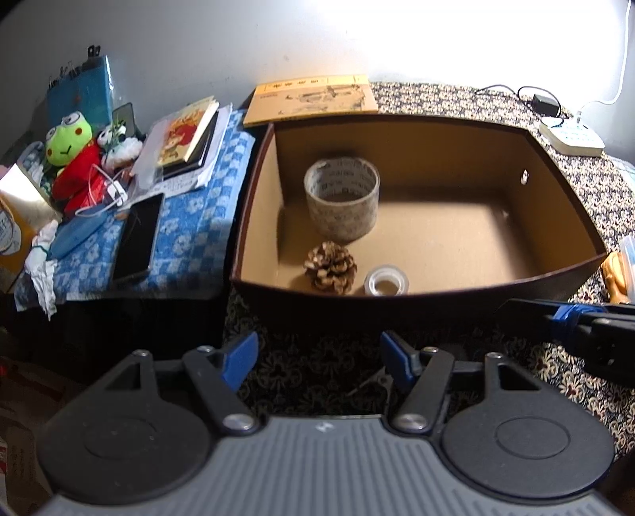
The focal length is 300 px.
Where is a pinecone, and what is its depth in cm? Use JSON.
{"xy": [330, 268], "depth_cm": 26.7}
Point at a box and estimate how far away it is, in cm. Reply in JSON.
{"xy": [564, 274], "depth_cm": 16.8}
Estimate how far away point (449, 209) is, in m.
0.343
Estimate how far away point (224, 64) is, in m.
0.518
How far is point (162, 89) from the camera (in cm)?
53.2
